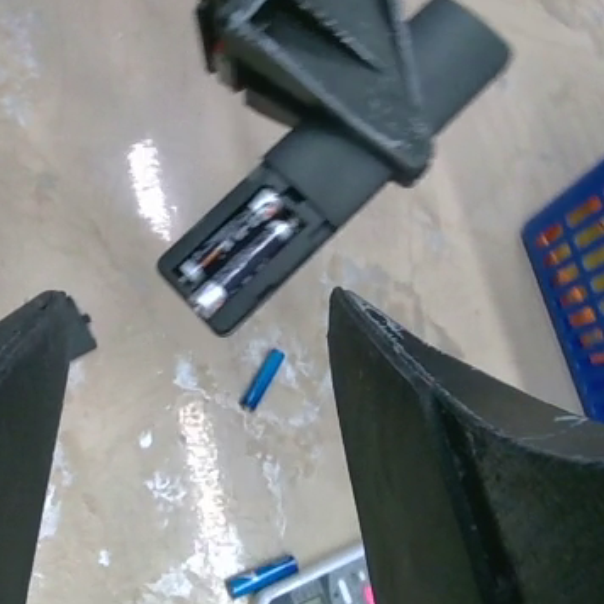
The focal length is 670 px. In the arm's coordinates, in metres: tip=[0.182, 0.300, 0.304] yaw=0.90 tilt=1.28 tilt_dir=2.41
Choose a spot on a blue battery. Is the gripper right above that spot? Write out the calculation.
Blue battery: at (255, 579)
Spot straight below the gripper: (117, 430)
Gap right in the picture ≈ 0.084 m
Gap up in the picture ≈ -0.084 m
Picture right, in the arm's axes = (cos(yaw), sin(yaw)) = (cos(0.90), sin(0.90)) = (0.622, 0.783)
Picture up, in the arm's axes = (-sin(yaw), cos(yaw)) = (-0.783, 0.622)
Move = gap right × picture right + gap up × picture up = 0.084 × (0.622, 0.783) + (-0.084) × (-0.783, 0.622) = (0.118, 0.014) m
Target = tip + move = (0.182, 0.300) + (0.118, 0.014) = (0.300, 0.314) m
Distance to move = √(0.118² + 0.014²) = 0.119 m
Lined up (within 0.02 m)? 0.119 ≥ 0.02, so no
